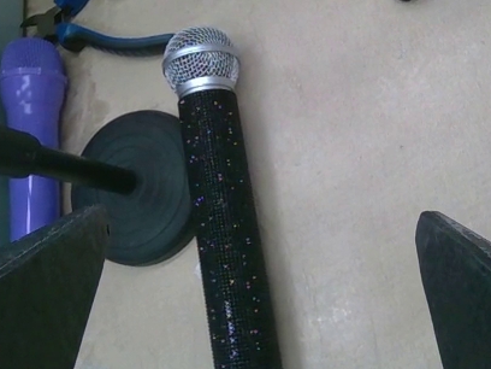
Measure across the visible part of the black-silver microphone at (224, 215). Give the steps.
Real span ≈ 3.7 cm
Opposite edges: (193, 221), (255, 211)
Span in the image = sqrt((255 - 193)^2 + (221 - 211)^2) = 63 px
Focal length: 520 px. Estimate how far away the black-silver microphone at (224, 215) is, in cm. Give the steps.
Depth = focal length * real span / span in the image = 520 * 3.7 / 63 = 30.5 cm
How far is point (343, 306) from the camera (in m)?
0.31
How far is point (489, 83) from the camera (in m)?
0.31
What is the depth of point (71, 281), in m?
0.12
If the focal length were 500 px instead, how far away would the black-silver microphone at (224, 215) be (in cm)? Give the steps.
Depth = focal length * real span / span in the image = 500 * 3.7 / 63 = 29.4 cm
